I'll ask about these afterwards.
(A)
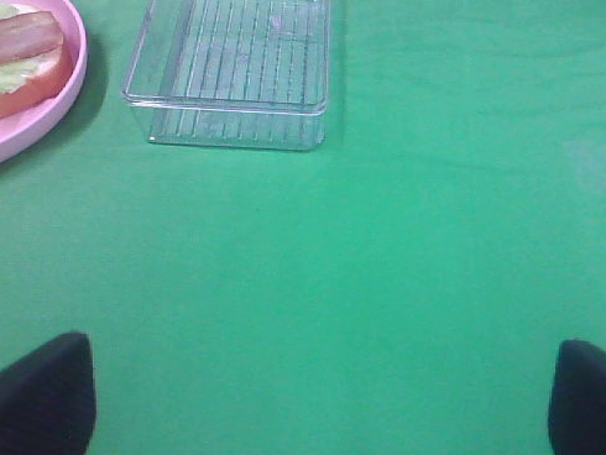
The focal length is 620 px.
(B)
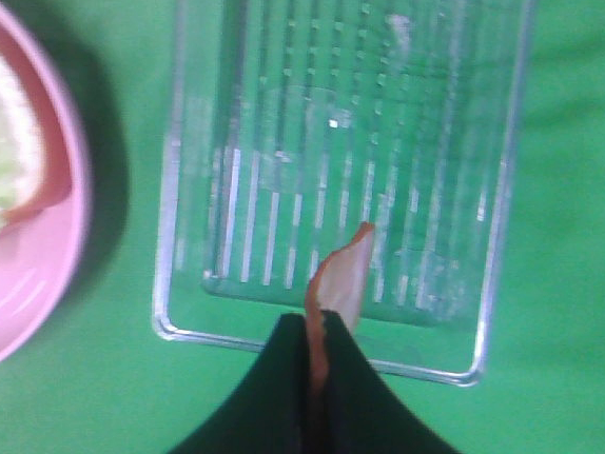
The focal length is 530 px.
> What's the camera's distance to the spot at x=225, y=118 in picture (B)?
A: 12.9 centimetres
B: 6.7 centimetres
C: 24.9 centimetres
C
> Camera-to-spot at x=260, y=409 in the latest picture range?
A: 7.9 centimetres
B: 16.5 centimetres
A
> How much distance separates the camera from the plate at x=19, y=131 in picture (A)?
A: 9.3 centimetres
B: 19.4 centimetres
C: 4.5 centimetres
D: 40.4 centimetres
D
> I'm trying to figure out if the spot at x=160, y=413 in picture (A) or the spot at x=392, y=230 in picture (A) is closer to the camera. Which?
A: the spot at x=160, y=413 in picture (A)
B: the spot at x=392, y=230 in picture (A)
A
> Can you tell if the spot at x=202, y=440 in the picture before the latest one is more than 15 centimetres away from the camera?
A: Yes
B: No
A
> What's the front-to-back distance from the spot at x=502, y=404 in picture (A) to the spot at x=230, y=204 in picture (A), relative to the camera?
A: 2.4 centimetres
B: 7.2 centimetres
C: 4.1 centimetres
B
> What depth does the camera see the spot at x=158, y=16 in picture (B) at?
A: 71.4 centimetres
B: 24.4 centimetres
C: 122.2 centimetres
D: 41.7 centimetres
B
